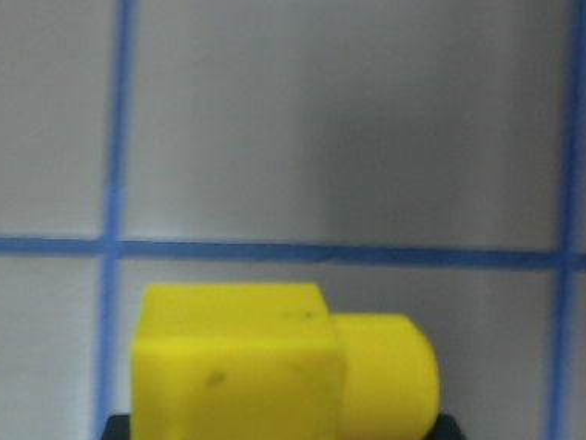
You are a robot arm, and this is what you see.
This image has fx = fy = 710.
Operator: I want to know how far the point at <406, 300> is from the point at <415, 155>.
[1] 3.8 cm
[2] 7.9 cm
Robot: [2]
Operator: Kindly provide the distance between the point at <403, 85> and the point at <93, 246>.
[1] 19.2 cm
[2] 29.0 cm
Robot: [1]
Operator: For the log: distance between the point at <377, 278> and the point at <227, 195>?
[1] 67.7 cm
[2] 9.4 cm
[3] 18.1 cm
[4] 35.0 cm
Robot: [2]
Operator: distance from camera to the point at <415, 155>?
[1] 26.2 cm
[2] 17.4 cm
[3] 39.6 cm
Robot: [3]
Operator: So how far away from us is the point at <512, 42> in this picture?
[1] 4.1 cm
[2] 39.5 cm
[3] 18.6 cm
[4] 8.7 cm
Robot: [2]
